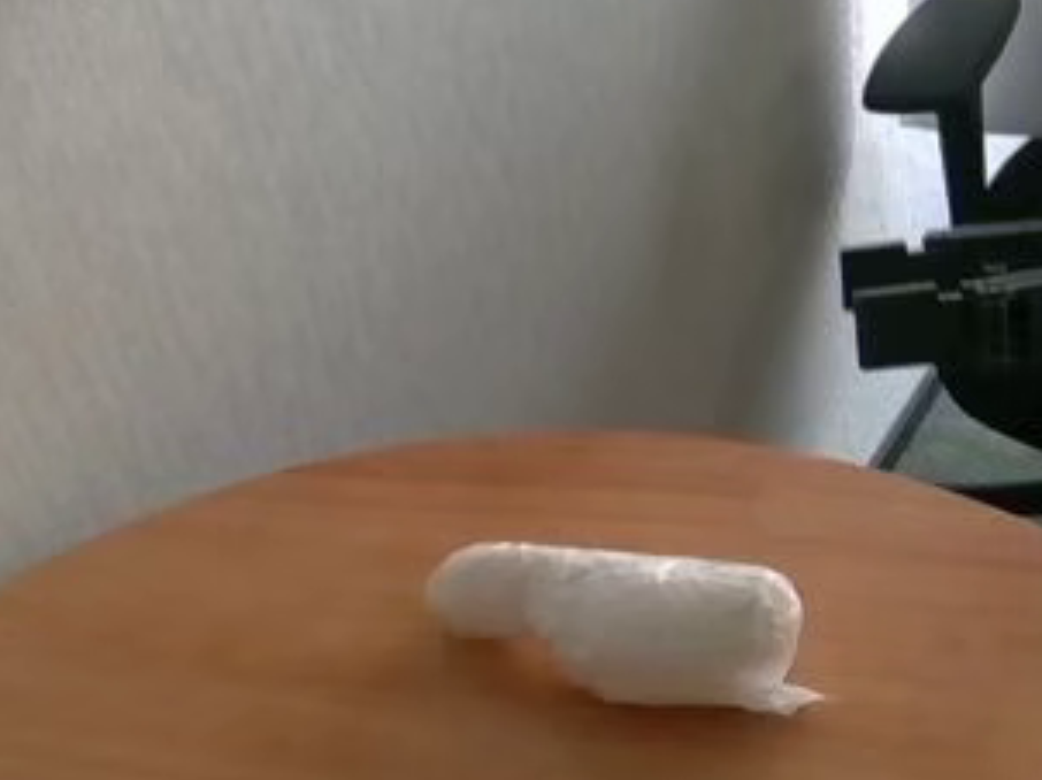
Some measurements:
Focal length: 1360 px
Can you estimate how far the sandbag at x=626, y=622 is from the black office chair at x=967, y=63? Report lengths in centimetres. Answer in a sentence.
A straight line from the black office chair to the sandbag would be 88.8 centimetres long.
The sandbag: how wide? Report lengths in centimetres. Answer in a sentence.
The span of the sandbag from edge to edge is 4.7 centimetres.
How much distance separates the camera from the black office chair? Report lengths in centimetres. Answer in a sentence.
As far as I can tell, the black office chair is 110.2 centimetres from the camera.
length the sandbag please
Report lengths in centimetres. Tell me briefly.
The length of the sandbag is about 12.5 centimetres.
